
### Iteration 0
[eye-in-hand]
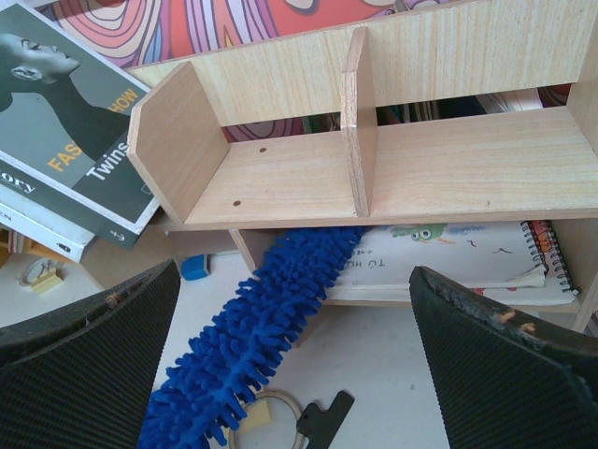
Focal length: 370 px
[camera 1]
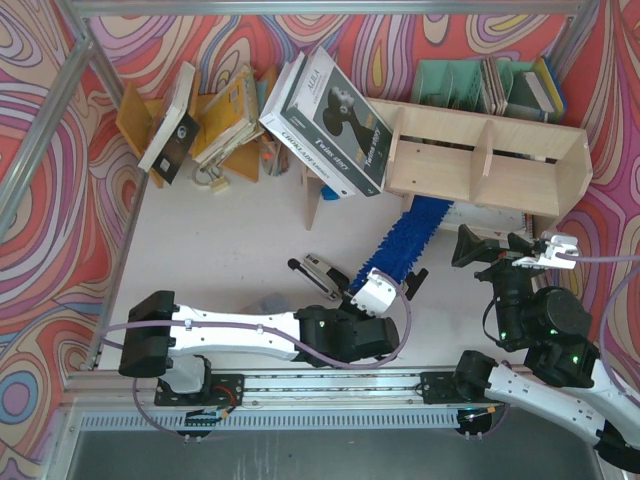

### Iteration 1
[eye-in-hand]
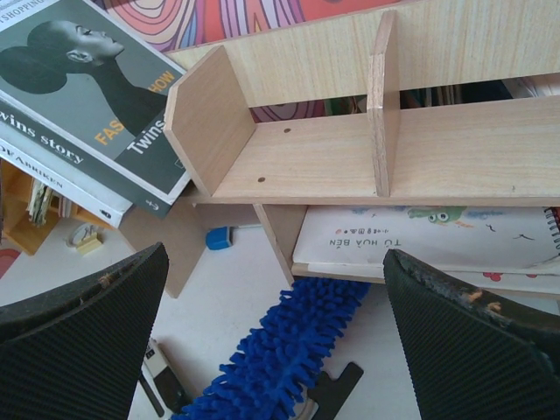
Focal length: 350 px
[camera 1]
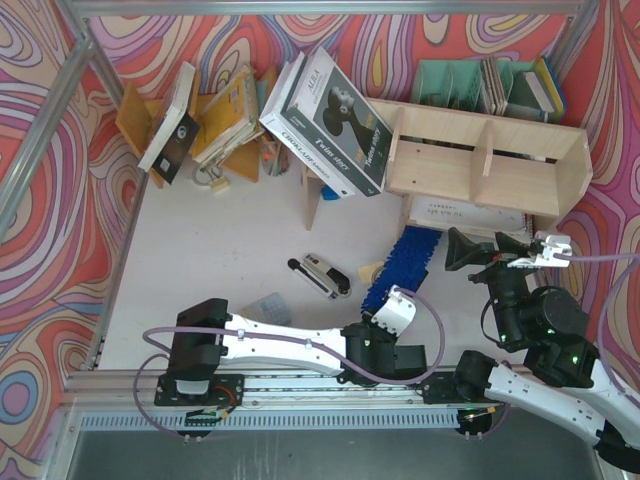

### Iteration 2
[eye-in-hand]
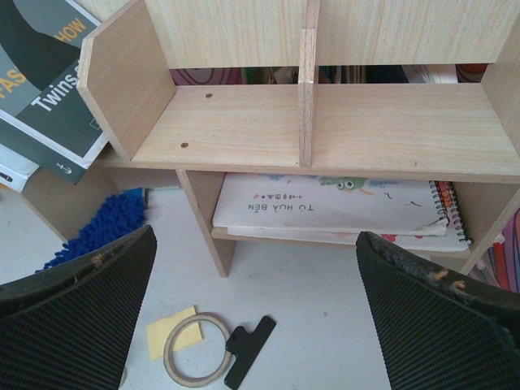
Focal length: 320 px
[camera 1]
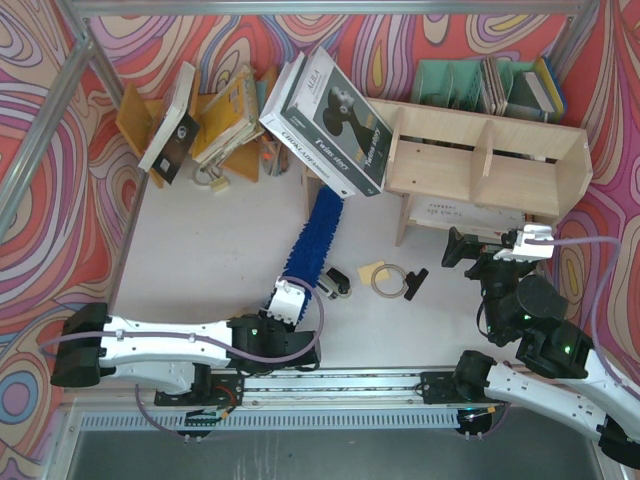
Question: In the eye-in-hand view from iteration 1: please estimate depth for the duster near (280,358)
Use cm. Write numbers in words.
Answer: thirty-five centimetres

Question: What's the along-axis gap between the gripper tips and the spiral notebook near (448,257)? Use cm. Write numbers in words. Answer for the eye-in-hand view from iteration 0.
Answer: fifteen centimetres

